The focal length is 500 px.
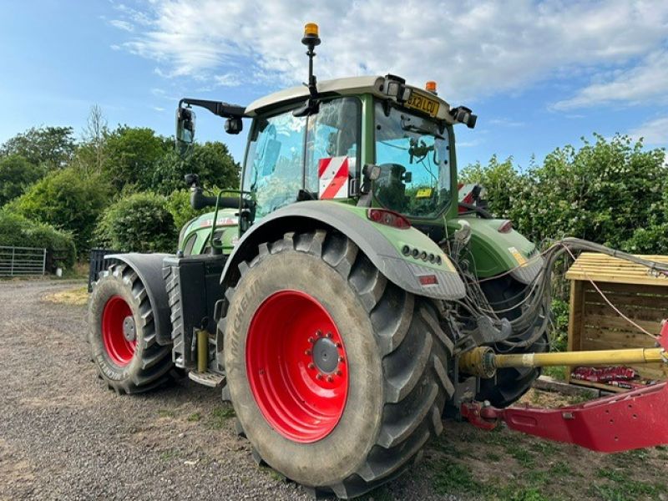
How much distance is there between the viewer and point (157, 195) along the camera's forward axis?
16406 millimetres

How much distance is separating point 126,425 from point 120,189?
30.7 meters

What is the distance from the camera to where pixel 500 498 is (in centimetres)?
279

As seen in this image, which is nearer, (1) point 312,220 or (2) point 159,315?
(1) point 312,220

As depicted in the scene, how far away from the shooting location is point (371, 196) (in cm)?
312

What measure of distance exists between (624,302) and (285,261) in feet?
13.0

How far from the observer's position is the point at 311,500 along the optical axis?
8.85 feet

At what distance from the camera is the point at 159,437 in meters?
3.59

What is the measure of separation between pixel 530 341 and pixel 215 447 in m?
2.23

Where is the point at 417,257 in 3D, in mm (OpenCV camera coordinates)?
(428, 36, 2564)

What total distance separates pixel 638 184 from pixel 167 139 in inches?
1438

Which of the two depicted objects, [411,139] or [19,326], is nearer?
[411,139]

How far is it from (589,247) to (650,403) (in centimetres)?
84

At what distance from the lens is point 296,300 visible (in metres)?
3.01

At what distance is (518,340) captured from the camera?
359 centimetres

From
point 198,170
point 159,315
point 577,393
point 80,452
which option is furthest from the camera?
point 198,170

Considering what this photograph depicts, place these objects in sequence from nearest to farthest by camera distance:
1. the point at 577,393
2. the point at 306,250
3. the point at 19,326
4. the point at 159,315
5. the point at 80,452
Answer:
the point at 306,250, the point at 80,452, the point at 159,315, the point at 577,393, the point at 19,326

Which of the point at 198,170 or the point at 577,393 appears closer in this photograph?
the point at 577,393

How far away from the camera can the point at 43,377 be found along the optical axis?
5074 mm

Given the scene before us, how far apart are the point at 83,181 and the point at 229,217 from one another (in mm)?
25587

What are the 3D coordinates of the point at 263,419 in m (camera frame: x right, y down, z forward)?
(-0.42, 1.00, 2.97)

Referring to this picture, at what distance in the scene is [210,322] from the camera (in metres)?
3.93

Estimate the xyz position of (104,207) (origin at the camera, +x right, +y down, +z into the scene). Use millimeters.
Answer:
(-11824, -2218, 25938)
